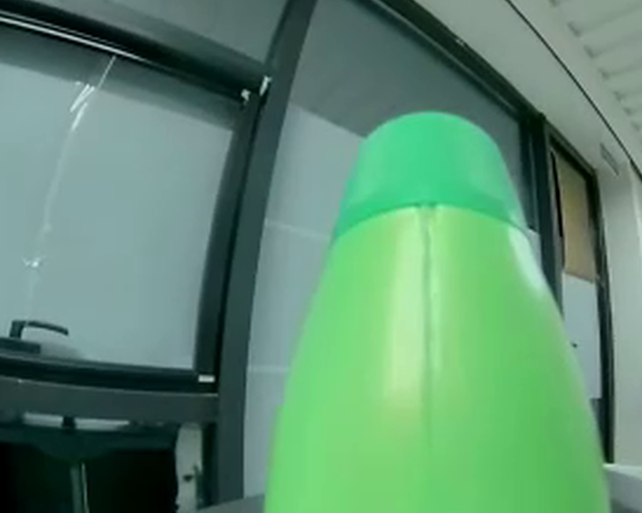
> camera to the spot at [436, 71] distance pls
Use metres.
1.520 metres.
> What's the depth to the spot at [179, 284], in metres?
0.858 metres.
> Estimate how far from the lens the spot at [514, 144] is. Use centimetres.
176.9 centimetres.
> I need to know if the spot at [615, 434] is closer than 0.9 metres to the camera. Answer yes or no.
No.
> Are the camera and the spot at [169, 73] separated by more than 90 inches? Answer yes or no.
No.
